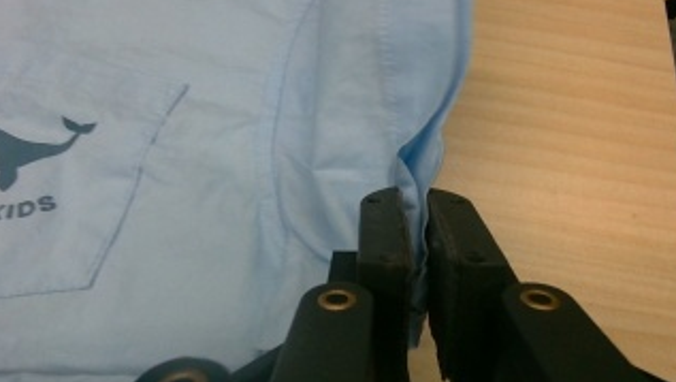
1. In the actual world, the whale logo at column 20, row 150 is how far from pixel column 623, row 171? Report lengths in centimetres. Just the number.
20.4
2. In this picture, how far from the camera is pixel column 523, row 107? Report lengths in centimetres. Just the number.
17.1
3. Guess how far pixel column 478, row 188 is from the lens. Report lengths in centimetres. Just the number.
15.5
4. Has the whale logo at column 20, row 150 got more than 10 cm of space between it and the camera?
yes
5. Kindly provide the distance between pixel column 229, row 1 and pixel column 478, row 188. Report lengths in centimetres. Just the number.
12.0
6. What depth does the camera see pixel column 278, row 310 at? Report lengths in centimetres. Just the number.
11.4
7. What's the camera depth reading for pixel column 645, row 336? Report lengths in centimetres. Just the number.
13.1
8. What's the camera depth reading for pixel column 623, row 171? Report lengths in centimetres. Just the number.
15.7
